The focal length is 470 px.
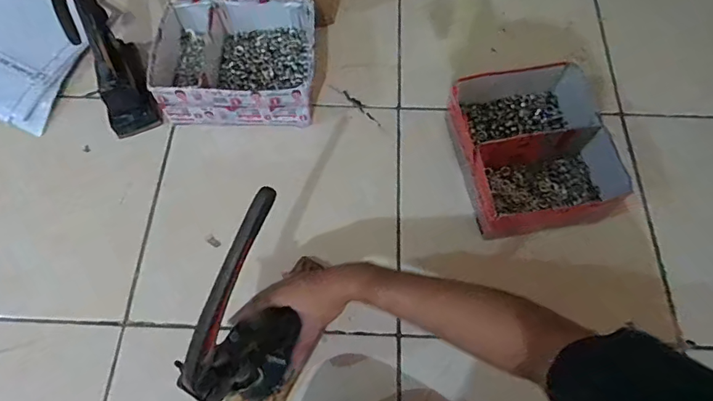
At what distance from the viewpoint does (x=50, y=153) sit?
0.82 meters

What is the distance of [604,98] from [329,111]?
0.50m

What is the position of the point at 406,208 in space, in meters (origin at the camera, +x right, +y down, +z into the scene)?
(0.083, 0.013, 0.785)

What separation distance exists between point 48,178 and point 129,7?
40.7 centimetres

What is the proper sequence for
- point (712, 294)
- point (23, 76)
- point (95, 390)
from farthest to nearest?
point (23, 76), point (712, 294), point (95, 390)

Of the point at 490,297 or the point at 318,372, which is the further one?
the point at 318,372

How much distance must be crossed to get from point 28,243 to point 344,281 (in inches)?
21.72

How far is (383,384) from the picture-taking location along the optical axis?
67.3cm

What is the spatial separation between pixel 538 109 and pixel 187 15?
670 mm

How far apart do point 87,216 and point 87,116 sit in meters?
0.20

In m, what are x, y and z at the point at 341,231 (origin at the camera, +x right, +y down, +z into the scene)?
(-0.023, 0.049, 0.748)

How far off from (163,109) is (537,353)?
0.68m

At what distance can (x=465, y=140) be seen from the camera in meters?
0.74

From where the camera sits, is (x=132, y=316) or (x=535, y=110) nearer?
(x=132, y=316)

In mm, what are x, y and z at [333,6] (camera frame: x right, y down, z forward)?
(-47, -389, 928)

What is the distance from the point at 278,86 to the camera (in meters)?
0.84

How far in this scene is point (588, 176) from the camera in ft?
2.52

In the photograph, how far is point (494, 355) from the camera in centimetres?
48.6

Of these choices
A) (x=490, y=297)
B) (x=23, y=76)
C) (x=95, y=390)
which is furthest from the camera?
(x=23, y=76)

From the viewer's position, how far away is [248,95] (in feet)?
2.50

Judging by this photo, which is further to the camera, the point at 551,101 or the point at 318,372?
the point at 551,101

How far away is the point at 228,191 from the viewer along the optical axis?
78.7cm

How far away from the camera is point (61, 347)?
68.3 centimetres
